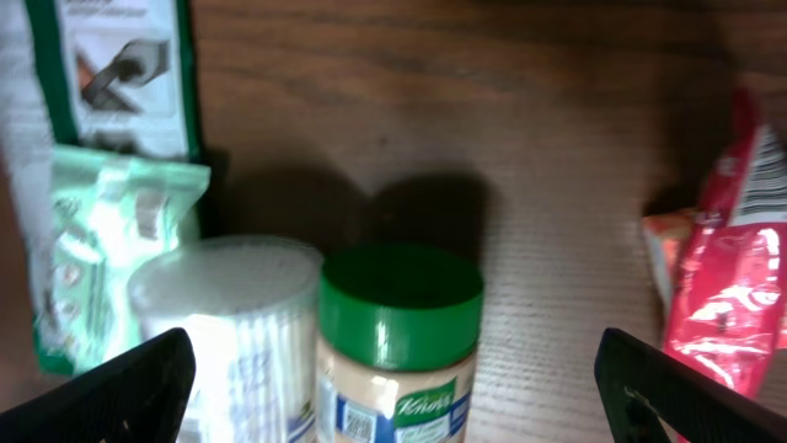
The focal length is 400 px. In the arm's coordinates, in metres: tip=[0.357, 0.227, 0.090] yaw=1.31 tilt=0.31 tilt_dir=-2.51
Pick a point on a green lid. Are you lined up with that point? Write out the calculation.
Green lid: at (402, 289)
Where the gripper would land: (424, 286)
Error right in the image ≈ -0.008 m
Error up in the image ≈ -0.002 m
Image right, in the arm's axes = (cos(yaw), sin(yaw)) = (cos(1.31), sin(1.31)) = (0.258, 0.966)
Image up, in the arm's axes = (-sin(yaw), cos(yaw)) = (-0.966, 0.258)
Move = error right · image right + error up · image up = -0.008 · (0.258, 0.966) + (-0.002) · (-0.966, 0.258) = (0.000, -0.008) m
New position = tip + move = (0.357, 0.227) + (0.000, -0.008) = (0.357, 0.219) m
Distance to move = √(0.000² + (-0.008)²) = 0.008 m
Lined up (within 0.02 m)? 0.008 < 0.02, so yes
